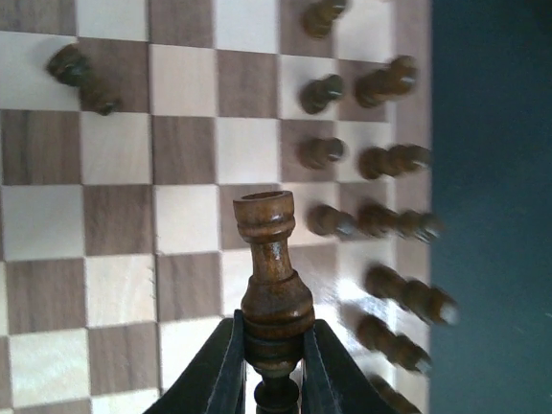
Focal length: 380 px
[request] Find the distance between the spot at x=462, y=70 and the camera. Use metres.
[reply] 0.236 m
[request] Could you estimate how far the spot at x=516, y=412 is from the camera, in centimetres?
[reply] 25.9 cm
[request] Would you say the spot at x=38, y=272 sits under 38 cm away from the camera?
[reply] yep
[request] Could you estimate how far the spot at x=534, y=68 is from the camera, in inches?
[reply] 9.9 in
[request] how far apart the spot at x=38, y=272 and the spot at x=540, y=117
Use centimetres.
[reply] 31.0 cm
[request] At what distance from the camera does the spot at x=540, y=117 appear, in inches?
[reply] 10.1 in
